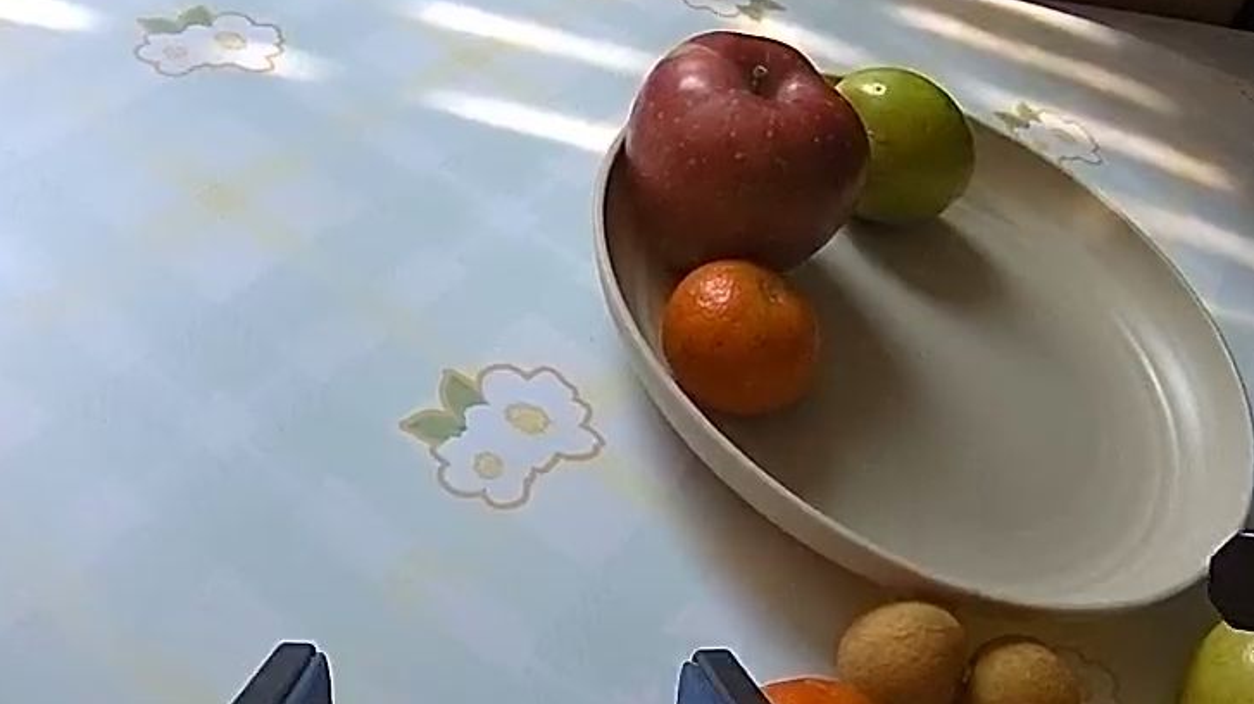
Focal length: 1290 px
In the frame, the glossy red apple relative to the cream plate at (1023, 421) is on the left.
The smaller round green fruit at (918, 140) reaches the glossy red apple at (746, 156) after moving, by the camera's directions, 2.4 inches to the left, 0.6 inches down and 2.2 inches back.
In this shot, the vertical image direction of the glossy red apple with respect to the cream plate at (1023, 421) is up.
